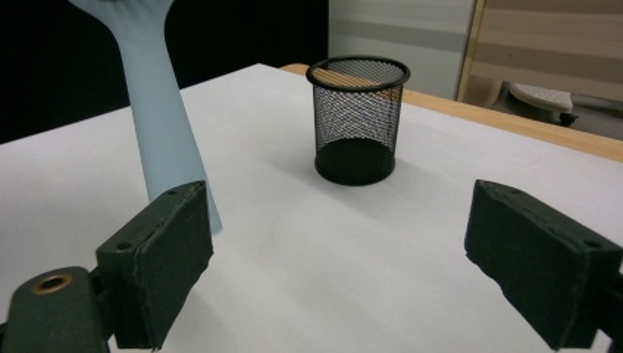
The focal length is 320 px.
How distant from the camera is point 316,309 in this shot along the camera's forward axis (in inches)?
7.98

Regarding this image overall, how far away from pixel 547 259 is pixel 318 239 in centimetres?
19.0

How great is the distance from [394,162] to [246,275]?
0.589 ft

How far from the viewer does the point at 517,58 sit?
121.7 cm

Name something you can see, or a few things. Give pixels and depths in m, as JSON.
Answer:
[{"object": "handle", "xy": [162, 133], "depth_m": 0.145}]

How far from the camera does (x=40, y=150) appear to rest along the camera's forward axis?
397 millimetres

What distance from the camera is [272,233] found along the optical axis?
0.259 metres

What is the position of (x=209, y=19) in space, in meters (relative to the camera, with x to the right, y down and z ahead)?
(-0.317, -0.487, 0.992)

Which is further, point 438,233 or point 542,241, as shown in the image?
point 438,233

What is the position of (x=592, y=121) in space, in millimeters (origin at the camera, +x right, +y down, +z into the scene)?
(1373, -266, 1544)

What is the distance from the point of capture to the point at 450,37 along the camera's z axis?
4.325 ft

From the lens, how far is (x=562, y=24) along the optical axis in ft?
3.532

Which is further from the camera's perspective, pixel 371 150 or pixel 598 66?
pixel 598 66

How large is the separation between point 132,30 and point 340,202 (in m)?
0.201

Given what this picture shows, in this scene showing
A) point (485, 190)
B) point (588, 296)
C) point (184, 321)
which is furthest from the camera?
point (184, 321)

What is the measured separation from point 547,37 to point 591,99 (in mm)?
908

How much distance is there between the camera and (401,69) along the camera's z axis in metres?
0.282

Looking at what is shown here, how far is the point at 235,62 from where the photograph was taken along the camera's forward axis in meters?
1.125
